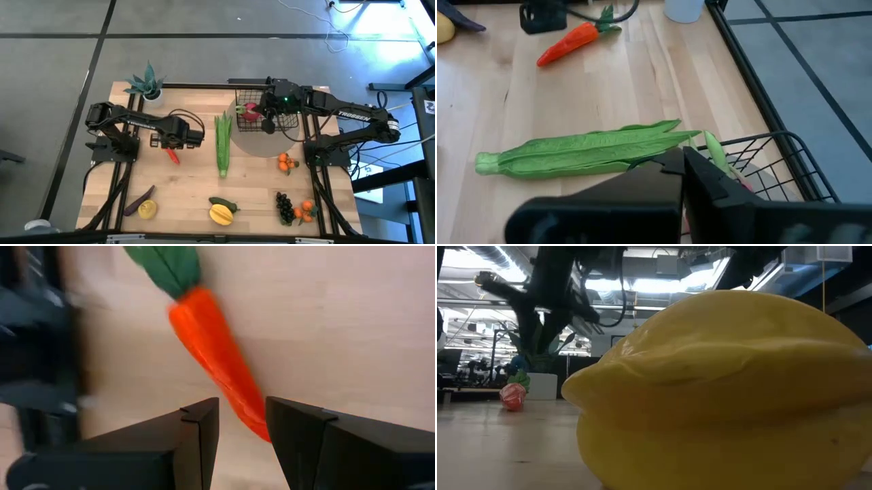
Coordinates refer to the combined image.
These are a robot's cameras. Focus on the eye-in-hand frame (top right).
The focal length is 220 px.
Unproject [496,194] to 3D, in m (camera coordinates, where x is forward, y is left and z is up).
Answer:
(0.327, 0.238, -0.109)

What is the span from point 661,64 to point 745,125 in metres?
0.22

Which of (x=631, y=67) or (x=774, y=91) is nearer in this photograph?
(x=631, y=67)

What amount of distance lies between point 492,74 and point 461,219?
271 millimetres

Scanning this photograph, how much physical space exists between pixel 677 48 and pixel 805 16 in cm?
234.1

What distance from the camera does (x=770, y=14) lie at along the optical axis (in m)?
2.10

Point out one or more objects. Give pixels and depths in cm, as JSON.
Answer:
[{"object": "corn", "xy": [584, 155], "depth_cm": 32.2}]

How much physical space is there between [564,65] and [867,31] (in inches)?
111.77

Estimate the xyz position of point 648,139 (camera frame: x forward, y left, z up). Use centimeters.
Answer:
(35.0, 0.9, -2.8)

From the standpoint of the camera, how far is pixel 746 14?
6.786 ft

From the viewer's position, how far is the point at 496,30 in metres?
0.50

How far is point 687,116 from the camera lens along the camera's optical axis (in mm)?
425

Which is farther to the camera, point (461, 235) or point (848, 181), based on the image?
point (848, 181)

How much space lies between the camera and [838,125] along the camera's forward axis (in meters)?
1.48

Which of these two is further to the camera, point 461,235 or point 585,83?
point 585,83

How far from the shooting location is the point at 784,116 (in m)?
1.47

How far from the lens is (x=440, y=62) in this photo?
44.0 cm

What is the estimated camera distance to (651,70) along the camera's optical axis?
0.47 m
